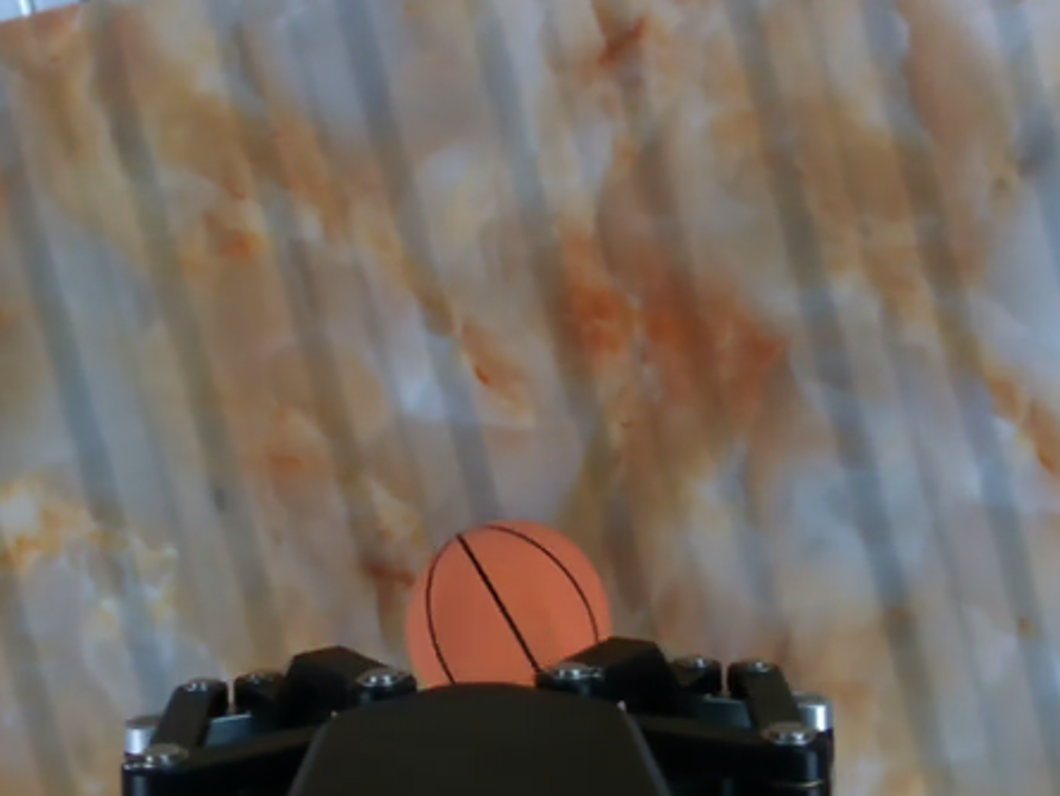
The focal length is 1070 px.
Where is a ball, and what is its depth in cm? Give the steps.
Position in the image: (508, 613)
Edge pixels: (407, 605), (605, 600)
Size in pixels = sqrt((605 - 407)^2 + (605 - 600)^2) = 198 px
Physical size: about 5.7 cm
Depth = focal length * physical size / size in pixels = 1070 * 5.7 / 198 = 30.8 cm
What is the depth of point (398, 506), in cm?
35.2
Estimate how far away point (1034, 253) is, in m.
0.343
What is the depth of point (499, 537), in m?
0.311
